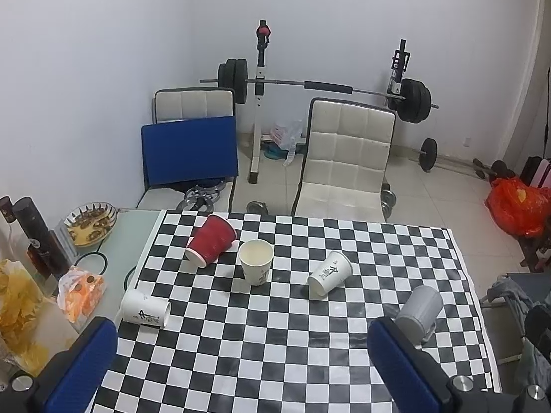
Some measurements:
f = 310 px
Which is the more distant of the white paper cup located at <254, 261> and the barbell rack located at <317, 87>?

barbell rack

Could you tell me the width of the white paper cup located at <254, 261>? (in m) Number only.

0.068

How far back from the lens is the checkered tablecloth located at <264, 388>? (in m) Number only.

0.511

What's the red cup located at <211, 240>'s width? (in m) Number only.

0.079

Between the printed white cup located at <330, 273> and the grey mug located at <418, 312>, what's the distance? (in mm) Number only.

217

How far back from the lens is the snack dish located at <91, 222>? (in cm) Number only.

81.7

